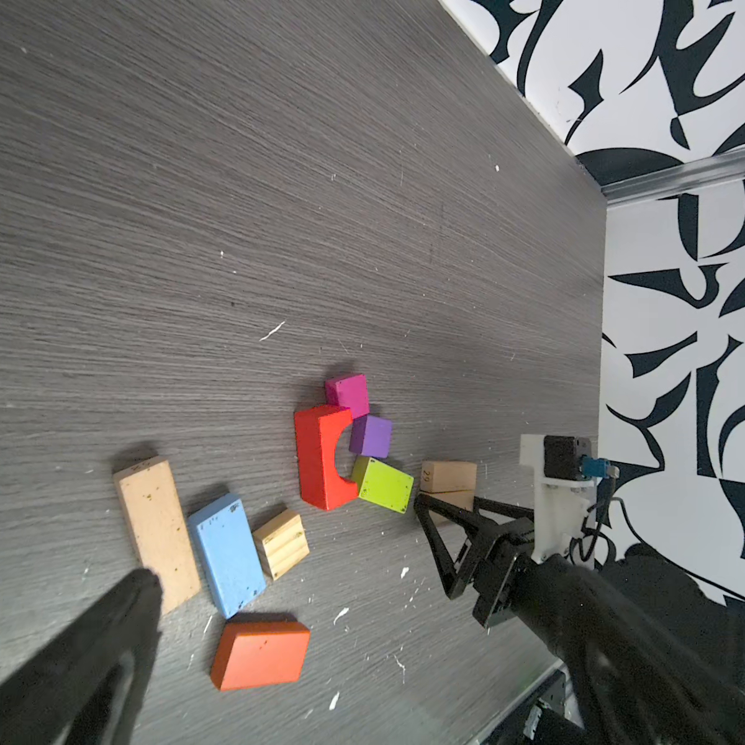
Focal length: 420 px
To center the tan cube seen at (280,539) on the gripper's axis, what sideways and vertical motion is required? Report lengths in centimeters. Left by 4.7 cm, down by 13.5 cm.
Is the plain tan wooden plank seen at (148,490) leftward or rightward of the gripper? Left.
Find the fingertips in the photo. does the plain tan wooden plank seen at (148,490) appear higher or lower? Higher.
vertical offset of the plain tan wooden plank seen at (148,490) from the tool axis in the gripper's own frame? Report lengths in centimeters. Down by 6.9 cm.
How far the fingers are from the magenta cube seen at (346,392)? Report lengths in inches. 8.6 in.
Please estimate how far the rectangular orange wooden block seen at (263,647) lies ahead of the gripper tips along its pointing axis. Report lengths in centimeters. 9.7 cm.
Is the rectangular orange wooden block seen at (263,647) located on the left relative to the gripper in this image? Yes.
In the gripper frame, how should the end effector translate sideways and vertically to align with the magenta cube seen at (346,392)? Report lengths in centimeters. Left by 0.3 cm, down by 7.4 cm.
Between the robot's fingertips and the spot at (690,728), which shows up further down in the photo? The spot at (690,728).
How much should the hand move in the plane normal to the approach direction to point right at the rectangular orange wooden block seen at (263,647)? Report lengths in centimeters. Left by 5.6 cm, down by 18.4 cm.
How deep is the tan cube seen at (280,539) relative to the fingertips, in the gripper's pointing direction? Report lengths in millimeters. 132 mm.
